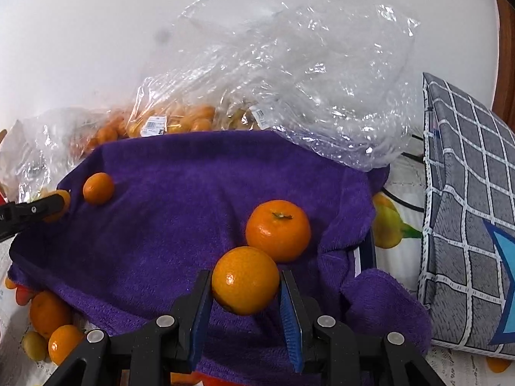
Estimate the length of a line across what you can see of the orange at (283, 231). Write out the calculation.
Actual size: about 4.1 cm
Endpoints: (252, 212), (307, 246)
Size in pixels = sqrt((307 - 252)^2 + (246 - 212)^2) = 65 px
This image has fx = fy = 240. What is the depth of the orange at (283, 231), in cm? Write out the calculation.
Distance = focal length * actual size / size in pixels = 240 * 4.1 / 65 = 15.1 cm
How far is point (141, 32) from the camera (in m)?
0.30
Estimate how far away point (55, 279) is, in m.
0.13
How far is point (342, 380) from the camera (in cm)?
4.9
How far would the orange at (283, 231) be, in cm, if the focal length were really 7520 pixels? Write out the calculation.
Distance = focal length * actual size / size in pixels = 7520 * 4.1 / 65 = 474.3 cm
